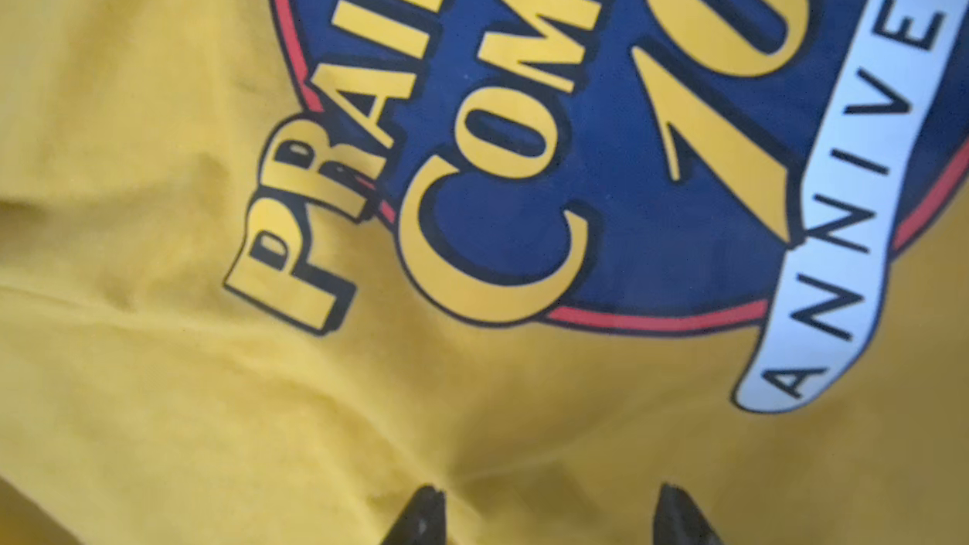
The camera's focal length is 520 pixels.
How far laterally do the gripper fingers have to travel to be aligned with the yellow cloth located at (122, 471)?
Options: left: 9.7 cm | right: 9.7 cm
left: 9.7 cm
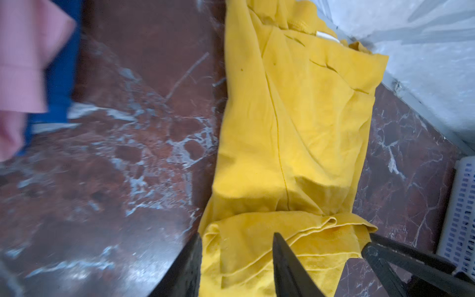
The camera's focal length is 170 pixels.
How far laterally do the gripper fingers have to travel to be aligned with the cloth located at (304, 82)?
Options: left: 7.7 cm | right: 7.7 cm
right: 7.7 cm
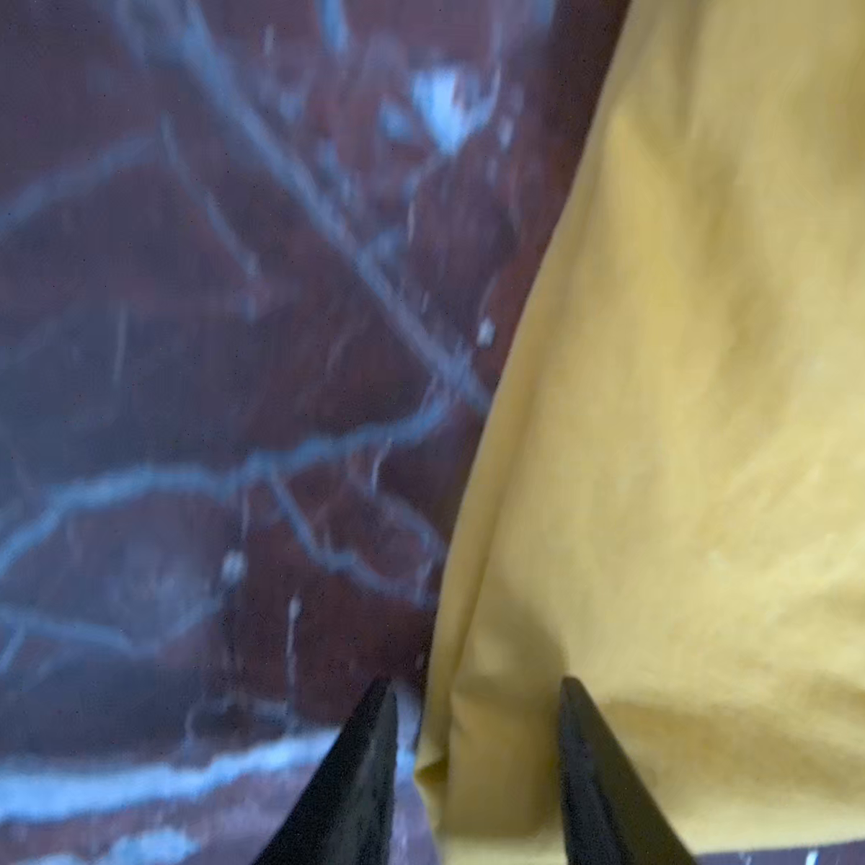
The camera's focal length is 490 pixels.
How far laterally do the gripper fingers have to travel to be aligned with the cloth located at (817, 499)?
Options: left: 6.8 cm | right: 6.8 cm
right: 6.8 cm
